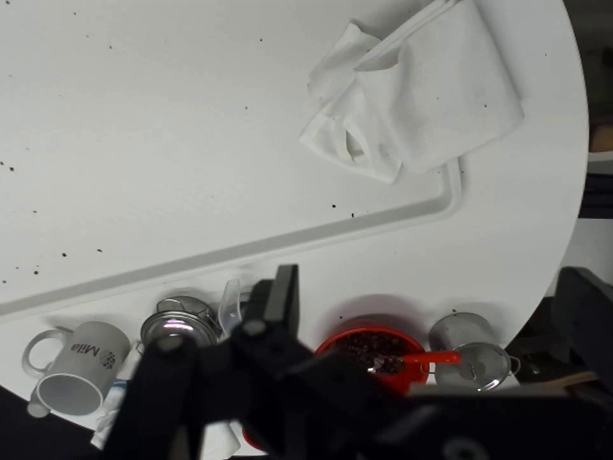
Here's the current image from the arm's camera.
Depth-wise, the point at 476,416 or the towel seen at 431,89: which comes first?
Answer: point at 476,416
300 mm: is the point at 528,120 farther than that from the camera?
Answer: Yes
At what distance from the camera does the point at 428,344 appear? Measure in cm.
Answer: 68.3
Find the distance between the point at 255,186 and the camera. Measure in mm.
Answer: 557
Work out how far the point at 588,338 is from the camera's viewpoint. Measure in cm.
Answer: 13.3
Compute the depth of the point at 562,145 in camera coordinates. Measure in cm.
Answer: 52.0
